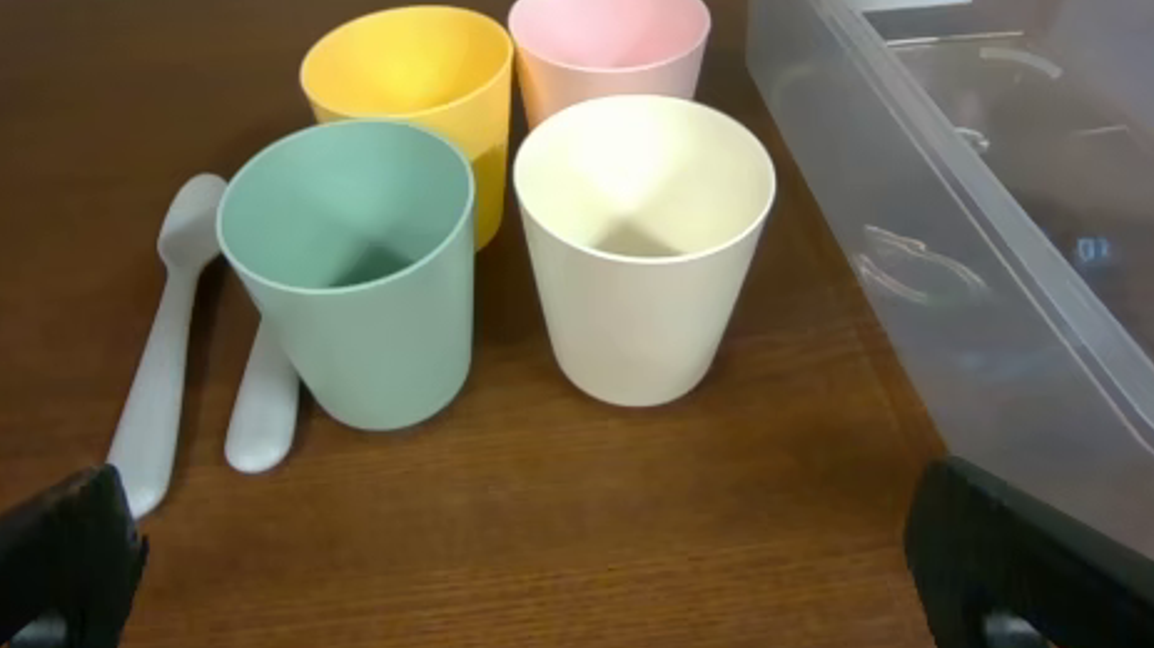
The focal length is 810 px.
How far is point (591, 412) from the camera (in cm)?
27.6
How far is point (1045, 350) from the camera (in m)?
0.194
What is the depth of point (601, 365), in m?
0.256
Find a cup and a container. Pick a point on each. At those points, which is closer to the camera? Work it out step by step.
Cup: pixel (641, 175), depth ≈ 27.7 cm
Container: pixel (1040, 8), depth ≈ 41.9 cm
Compare the depths: 27.7 < 41.9
Closer to the camera: cup
